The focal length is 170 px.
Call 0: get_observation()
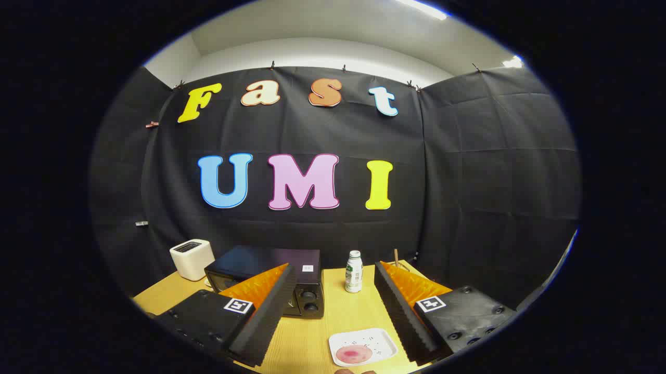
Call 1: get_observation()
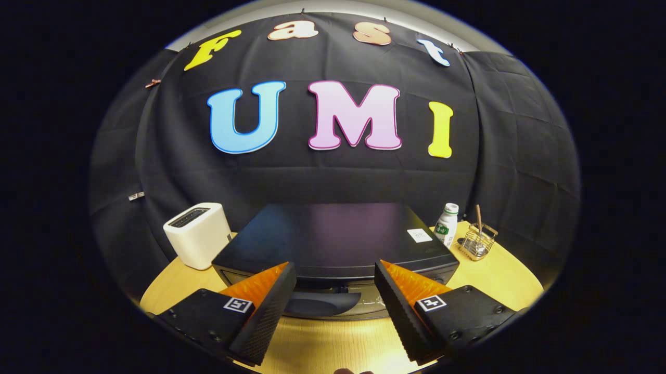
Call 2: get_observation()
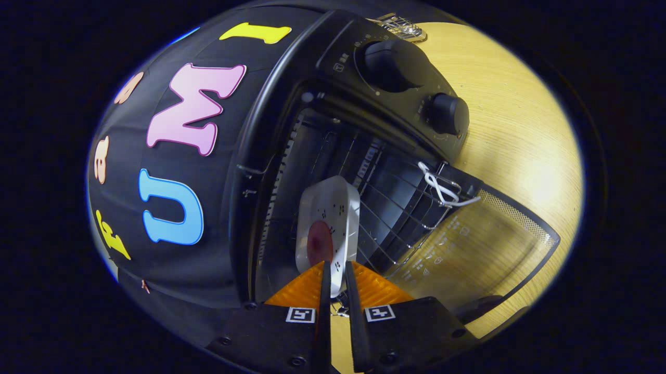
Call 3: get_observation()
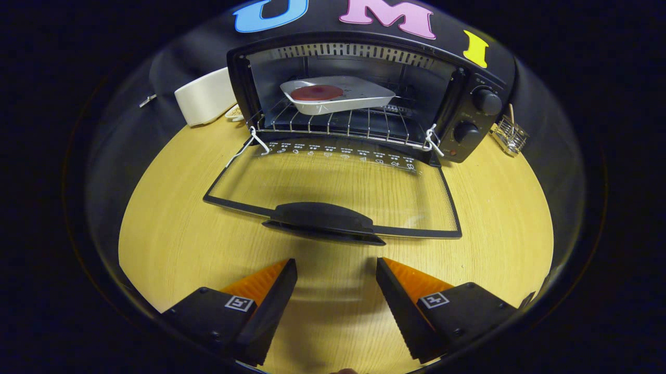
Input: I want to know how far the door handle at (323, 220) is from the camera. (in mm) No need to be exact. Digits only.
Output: 136
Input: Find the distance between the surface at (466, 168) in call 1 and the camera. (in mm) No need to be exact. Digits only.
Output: 732
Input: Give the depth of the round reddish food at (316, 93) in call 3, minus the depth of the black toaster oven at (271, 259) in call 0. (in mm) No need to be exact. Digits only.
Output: -268
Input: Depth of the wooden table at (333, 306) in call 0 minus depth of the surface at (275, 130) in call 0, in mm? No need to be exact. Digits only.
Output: -374
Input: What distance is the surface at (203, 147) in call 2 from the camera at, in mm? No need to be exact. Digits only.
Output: 406
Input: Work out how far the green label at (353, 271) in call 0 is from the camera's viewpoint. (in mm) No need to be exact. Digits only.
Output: 528
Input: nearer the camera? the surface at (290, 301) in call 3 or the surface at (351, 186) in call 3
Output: surface at (290, 301) in call 3
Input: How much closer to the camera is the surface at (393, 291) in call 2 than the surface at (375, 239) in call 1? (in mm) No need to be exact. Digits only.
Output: 151
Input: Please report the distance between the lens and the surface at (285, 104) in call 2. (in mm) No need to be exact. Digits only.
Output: 60
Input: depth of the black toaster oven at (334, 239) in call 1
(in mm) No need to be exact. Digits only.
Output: 238
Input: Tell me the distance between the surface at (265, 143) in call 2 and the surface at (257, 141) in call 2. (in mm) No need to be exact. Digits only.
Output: 4
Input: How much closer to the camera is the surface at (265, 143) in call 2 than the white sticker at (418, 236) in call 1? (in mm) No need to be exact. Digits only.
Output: 168
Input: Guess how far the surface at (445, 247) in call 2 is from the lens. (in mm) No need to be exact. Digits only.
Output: 149
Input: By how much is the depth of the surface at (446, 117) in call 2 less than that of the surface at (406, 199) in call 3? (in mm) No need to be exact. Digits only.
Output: 109
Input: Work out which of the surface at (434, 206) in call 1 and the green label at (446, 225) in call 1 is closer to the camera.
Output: green label at (446, 225) in call 1
